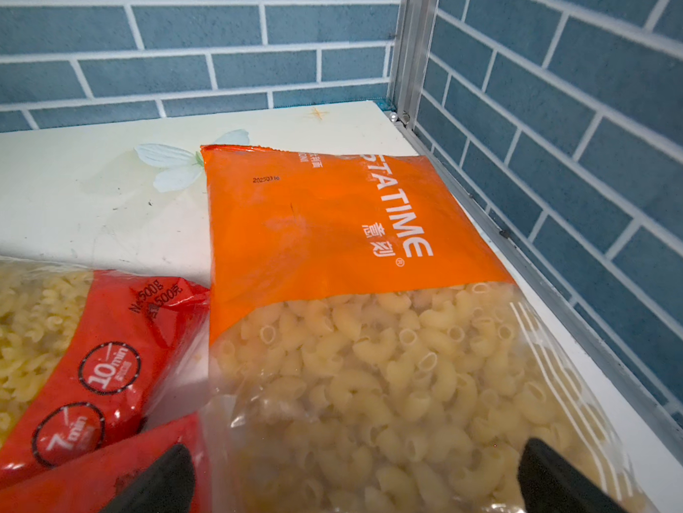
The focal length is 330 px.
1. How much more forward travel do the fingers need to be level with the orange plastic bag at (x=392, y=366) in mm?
46
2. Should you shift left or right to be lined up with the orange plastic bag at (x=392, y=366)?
right
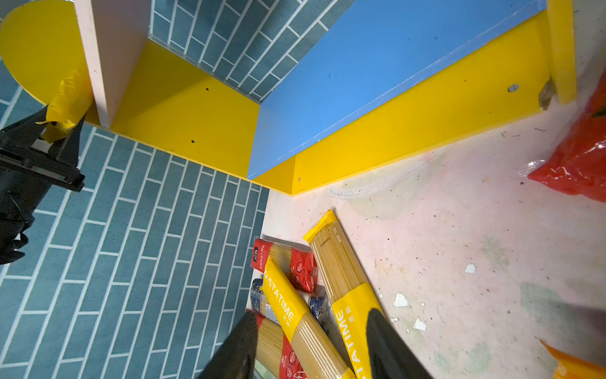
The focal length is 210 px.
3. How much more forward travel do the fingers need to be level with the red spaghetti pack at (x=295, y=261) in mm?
307
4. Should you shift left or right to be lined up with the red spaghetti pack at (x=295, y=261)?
left
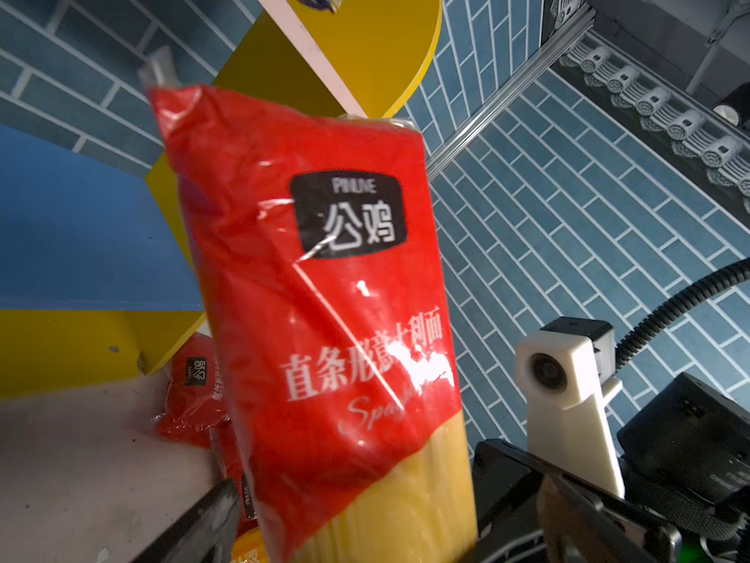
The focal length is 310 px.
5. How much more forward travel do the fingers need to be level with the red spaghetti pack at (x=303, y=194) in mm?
24
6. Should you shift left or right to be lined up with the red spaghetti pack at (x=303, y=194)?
left
